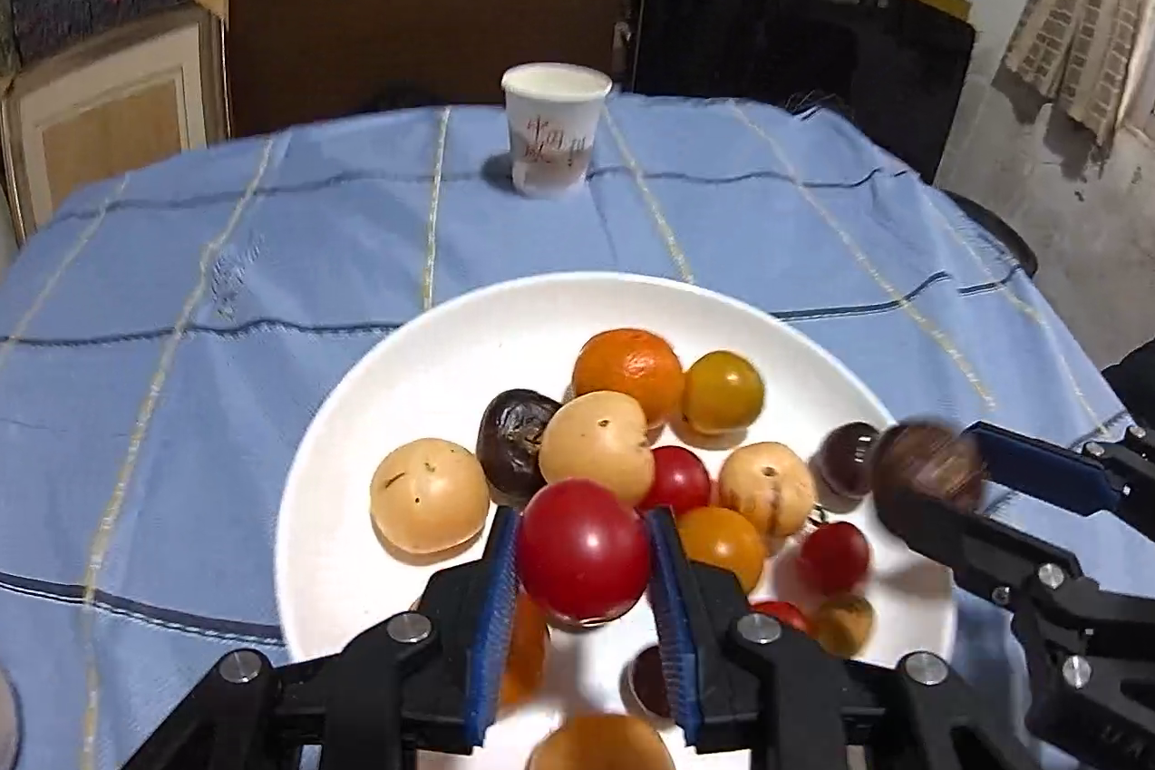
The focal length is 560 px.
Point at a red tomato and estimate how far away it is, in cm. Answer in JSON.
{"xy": [583, 550], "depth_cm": 9.8}
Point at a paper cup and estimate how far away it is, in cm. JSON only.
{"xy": [556, 128], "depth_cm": 33.4}
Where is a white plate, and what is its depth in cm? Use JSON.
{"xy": [372, 443], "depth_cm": 20.7}
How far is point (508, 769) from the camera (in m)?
0.145
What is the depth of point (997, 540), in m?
0.106
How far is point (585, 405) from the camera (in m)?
0.186
